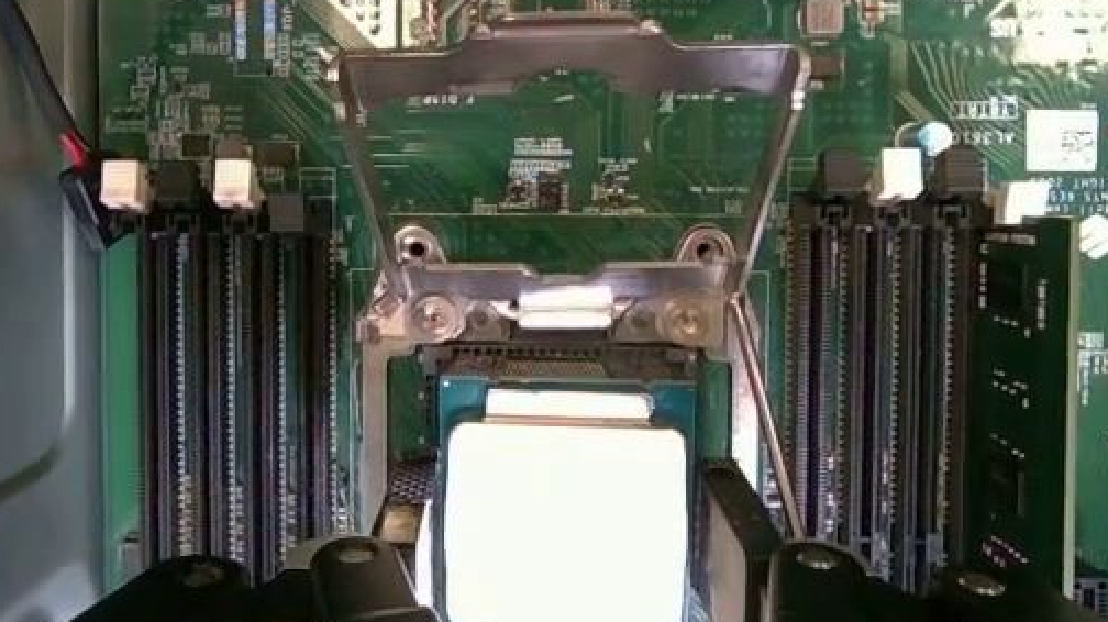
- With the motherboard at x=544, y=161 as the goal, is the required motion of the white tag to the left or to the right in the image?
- left
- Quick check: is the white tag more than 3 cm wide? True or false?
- false
